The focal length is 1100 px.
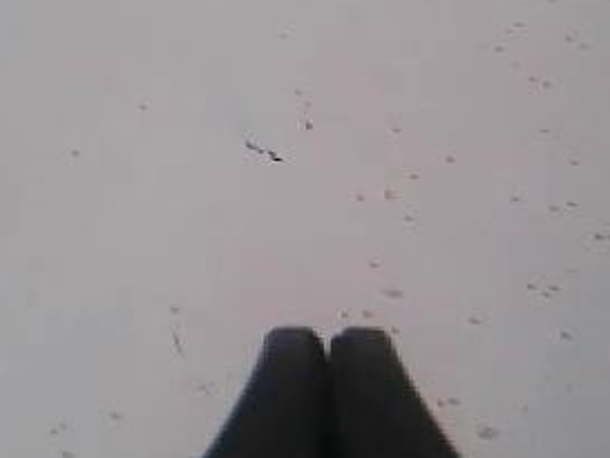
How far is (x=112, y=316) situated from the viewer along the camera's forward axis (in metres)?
0.291

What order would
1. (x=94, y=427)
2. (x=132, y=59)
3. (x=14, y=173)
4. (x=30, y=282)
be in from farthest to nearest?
1. (x=132, y=59)
2. (x=14, y=173)
3. (x=30, y=282)
4. (x=94, y=427)

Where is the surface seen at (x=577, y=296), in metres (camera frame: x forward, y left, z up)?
(0.284, -0.069, -0.017)

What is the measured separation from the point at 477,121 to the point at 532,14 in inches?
2.16

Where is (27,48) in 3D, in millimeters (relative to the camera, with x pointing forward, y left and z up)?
(367, 93, 61)

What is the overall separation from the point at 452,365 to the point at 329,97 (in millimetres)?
103

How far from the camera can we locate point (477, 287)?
0.944ft

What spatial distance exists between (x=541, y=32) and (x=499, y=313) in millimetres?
113

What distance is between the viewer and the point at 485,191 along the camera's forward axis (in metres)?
0.309

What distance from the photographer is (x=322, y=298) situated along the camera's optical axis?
29.0cm

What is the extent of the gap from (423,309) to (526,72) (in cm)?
9.7

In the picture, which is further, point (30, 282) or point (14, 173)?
point (14, 173)

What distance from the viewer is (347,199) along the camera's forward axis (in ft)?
1.019

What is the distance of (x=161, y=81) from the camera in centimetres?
35.0

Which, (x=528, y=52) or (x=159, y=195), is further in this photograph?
(x=528, y=52)

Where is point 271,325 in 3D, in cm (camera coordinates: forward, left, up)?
(28.5, 0.9, -2.4)

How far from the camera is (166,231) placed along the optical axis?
30.9 centimetres

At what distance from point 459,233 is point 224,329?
6.9cm

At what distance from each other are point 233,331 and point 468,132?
0.311ft

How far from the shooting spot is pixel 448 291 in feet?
0.943

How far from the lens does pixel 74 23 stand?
14.74 inches

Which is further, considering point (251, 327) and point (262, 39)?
point (262, 39)

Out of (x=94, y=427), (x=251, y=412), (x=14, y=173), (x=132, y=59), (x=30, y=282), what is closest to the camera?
(x=251, y=412)
